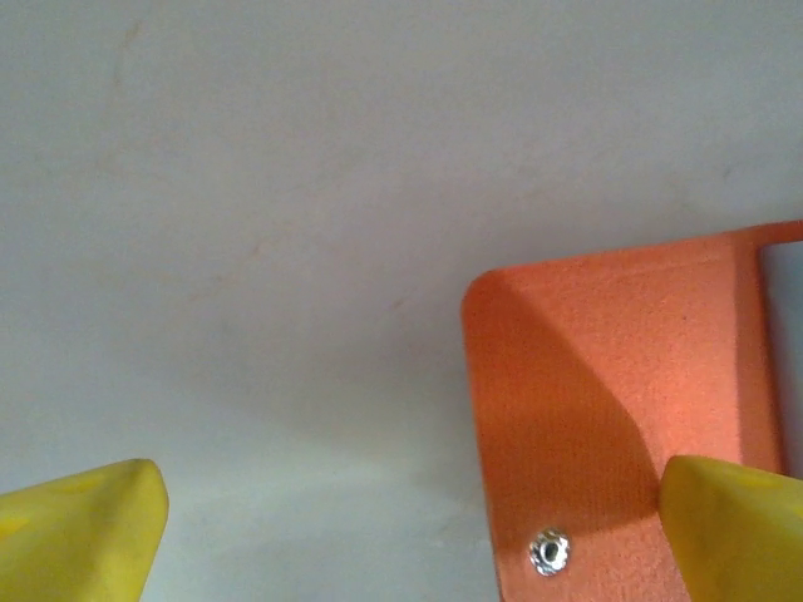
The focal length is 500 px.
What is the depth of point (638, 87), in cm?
11.4
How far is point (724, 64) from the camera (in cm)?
11.0
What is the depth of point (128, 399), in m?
0.147
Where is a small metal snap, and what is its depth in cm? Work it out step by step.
Position in the image: (548, 549)
Opposite edges: (549, 529), (549, 575)
Apparent size = 575 − 529 = 46 px
Real size ≈ 1.1 cm
Depth = focal length × real size / apparent size = 500 × 1.1 / 46 = 12.0 cm
